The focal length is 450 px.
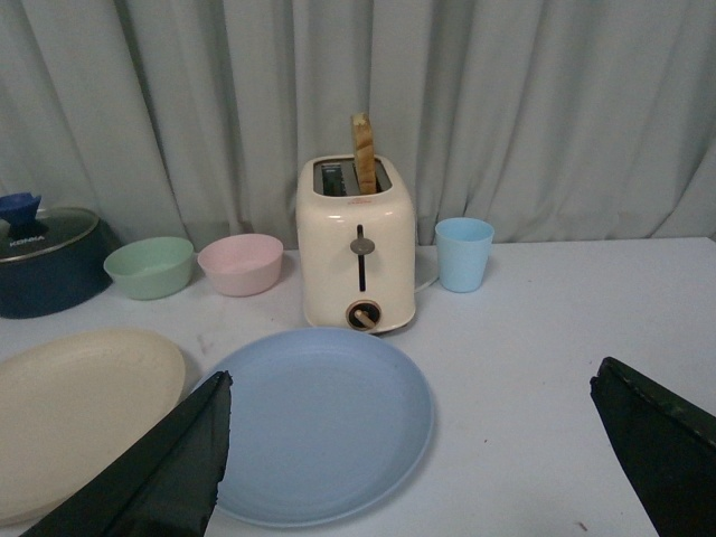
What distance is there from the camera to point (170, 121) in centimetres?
59.4

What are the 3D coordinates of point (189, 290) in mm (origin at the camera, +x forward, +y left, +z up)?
(633, 241, -23)

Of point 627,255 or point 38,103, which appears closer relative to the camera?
point 38,103

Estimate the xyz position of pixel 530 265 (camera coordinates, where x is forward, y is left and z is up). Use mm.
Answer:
(668, -259, 12)

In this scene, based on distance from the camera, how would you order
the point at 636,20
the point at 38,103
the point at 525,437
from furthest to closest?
the point at 38,103 > the point at 636,20 > the point at 525,437

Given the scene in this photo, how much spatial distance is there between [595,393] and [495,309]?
1.607 ft

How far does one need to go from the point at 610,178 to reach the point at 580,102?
0.438 feet

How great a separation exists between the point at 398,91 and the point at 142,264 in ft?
1.468

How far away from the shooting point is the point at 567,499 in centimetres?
34.6

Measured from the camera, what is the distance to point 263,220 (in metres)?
0.683

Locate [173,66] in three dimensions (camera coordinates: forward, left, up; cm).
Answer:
(55.7, 23.3, 26.2)

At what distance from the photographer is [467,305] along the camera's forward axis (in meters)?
0.581

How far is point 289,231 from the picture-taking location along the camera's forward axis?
2.295 ft

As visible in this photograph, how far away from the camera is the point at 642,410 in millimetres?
83

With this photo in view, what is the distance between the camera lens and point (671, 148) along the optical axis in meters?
0.636

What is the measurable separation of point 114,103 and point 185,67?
104 millimetres

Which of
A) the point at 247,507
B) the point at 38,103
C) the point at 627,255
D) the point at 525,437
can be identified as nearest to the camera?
the point at 247,507

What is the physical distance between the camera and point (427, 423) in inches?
15.45

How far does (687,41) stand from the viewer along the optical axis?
21.99 inches

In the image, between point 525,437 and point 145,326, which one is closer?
point 525,437

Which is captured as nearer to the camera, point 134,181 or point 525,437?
point 525,437

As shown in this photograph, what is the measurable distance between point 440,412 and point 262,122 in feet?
1.408

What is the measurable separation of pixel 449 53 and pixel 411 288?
1.021 ft
